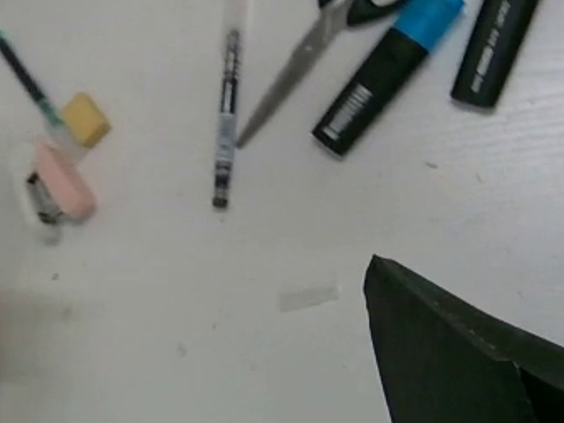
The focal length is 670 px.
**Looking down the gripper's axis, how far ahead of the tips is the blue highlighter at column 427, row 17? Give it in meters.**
0.22 m

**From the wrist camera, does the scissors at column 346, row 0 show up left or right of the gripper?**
right

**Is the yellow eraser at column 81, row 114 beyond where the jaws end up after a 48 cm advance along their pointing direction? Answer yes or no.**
no

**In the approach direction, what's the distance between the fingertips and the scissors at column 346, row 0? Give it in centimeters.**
25 cm

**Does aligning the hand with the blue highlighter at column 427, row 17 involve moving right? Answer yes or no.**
yes

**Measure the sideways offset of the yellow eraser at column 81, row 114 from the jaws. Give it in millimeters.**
left 72 mm

